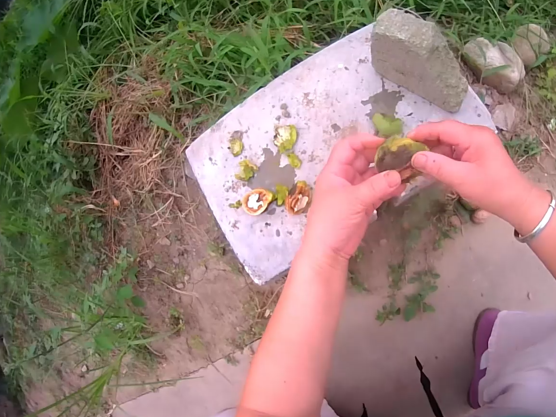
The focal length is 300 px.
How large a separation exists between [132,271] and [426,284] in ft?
2.287

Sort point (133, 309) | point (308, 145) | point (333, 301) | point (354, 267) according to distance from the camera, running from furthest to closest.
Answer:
point (133, 309) → point (354, 267) → point (308, 145) → point (333, 301)

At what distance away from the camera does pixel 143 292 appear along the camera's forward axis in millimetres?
710

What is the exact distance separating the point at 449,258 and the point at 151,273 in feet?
2.326

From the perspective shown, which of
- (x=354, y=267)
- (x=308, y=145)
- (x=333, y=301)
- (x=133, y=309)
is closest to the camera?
(x=333, y=301)

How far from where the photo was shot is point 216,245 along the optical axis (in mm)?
658

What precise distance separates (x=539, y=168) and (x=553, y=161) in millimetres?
47

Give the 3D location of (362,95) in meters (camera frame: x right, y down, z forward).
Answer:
(0.112, -0.162, 0.384)

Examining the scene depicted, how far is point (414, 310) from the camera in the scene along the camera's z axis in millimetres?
507

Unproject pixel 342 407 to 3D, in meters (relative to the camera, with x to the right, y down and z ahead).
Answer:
(0.119, 0.438, 0.532)

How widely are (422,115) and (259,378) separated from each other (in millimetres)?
376

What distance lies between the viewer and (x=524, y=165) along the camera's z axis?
18.72 inches

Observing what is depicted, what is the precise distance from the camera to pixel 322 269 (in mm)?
267

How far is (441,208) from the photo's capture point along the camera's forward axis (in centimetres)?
51.4

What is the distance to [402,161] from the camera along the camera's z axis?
23.9 cm

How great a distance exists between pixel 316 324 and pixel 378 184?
14.1 cm

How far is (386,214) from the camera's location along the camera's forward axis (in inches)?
21.95

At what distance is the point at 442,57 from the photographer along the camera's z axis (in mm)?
278

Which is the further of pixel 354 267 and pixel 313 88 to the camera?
pixel 354 267

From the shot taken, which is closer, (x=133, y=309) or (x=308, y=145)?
(x=308, y=145)

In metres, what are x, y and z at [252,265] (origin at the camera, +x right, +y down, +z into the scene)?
(-0.038, 0.081, 0.418)

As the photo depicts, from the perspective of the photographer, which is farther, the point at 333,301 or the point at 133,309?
the point at 133,309

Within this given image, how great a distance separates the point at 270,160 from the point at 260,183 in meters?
0.035
